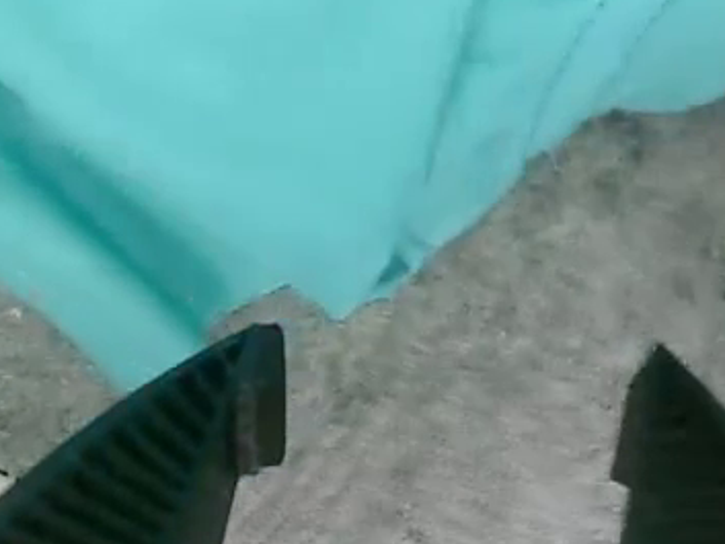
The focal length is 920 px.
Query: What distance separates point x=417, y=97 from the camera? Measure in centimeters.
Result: about 15.1 centimeters
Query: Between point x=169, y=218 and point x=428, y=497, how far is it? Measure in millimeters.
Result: about 86 millimeters
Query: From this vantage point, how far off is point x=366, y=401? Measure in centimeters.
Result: about 19.5 centimeters
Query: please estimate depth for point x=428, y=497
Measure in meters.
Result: about 0.208 meters
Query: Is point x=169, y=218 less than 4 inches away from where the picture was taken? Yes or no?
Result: no
